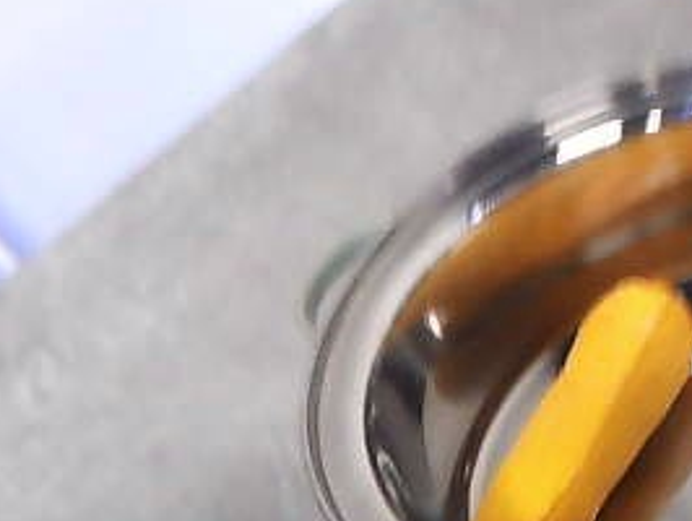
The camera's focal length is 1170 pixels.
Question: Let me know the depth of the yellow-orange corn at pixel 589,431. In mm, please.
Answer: 397

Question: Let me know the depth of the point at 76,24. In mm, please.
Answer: 1456

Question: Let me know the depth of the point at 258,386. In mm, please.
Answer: 630

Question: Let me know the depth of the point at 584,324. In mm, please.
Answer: 431

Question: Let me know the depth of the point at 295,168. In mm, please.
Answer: 768

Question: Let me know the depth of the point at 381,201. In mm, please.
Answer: 698

